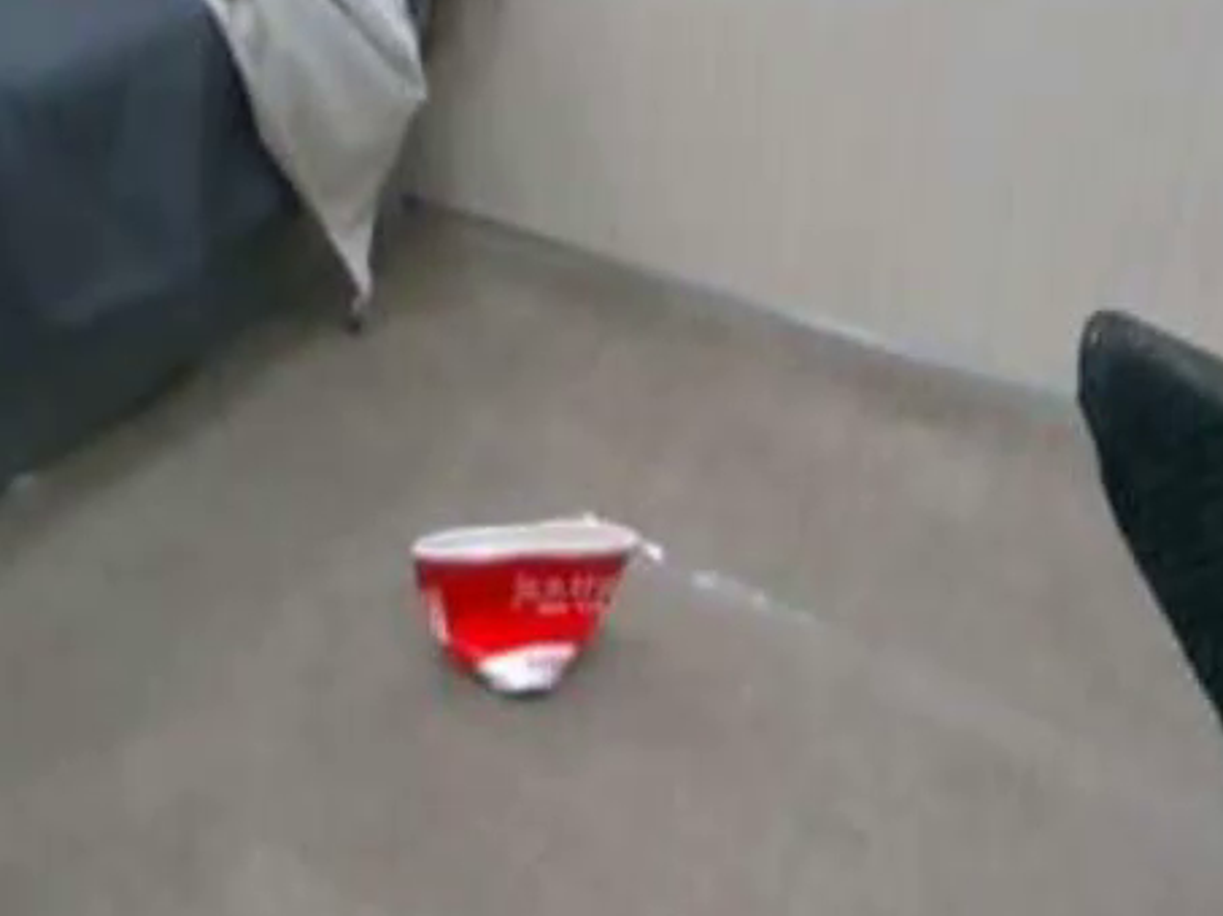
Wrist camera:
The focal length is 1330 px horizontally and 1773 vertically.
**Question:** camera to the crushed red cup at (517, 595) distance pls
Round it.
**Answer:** 93 centimetres

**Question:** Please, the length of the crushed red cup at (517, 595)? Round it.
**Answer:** 13 centimetres

